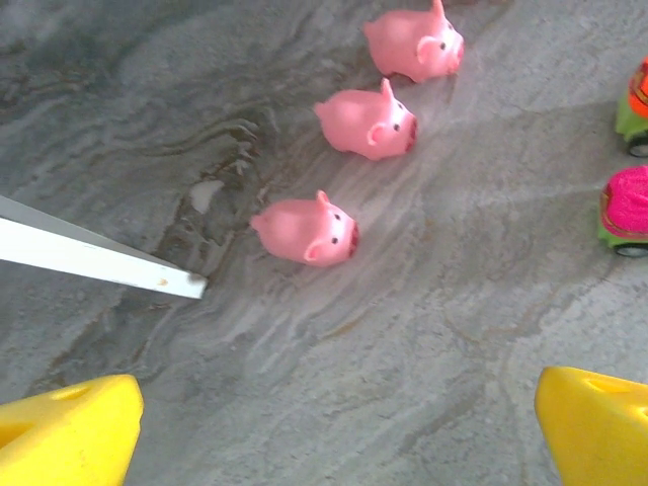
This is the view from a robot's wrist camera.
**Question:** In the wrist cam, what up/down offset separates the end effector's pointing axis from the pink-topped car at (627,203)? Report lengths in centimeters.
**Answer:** 2.4 centimeters up.

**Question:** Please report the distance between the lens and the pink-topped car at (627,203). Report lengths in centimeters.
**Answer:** The pink-topped car at (627,203) sits about 14.1 centimeters away.

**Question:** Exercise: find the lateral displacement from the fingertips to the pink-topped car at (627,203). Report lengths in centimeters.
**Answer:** It's 10.5 centimeters to the right.

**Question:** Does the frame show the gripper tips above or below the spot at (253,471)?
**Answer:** In the frame, the gripper tips are above the spot at (253,471).

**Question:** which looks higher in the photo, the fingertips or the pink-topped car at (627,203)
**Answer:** The pink-topped car at (627,203) is higher in the photo.

